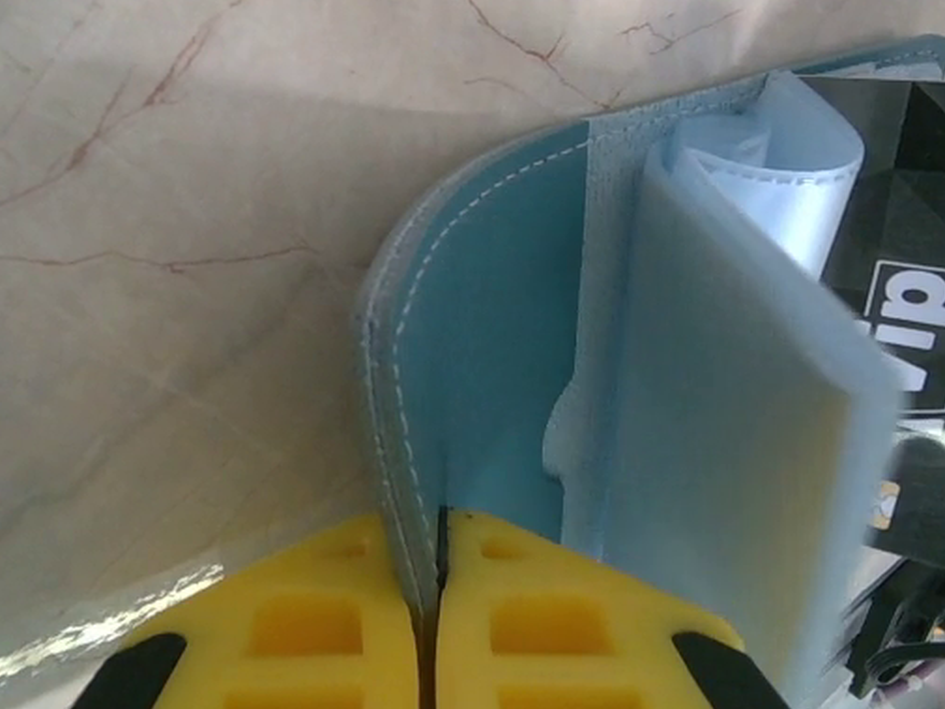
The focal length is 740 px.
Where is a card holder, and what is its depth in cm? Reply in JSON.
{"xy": [472, 317], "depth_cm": 9.4}
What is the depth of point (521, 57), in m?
0.089
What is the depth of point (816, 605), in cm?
8.1
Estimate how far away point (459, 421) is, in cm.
9.7
